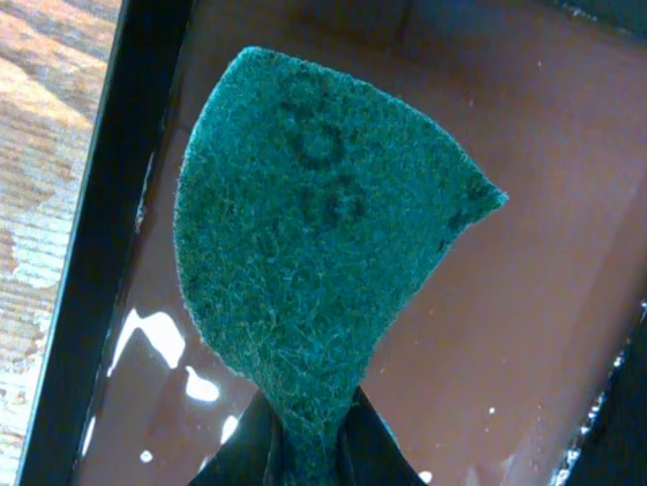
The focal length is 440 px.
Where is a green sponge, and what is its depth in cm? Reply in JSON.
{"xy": [334, 191], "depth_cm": 7.3}
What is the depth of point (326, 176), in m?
0.073
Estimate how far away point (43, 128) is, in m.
0.134
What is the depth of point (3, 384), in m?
0.150
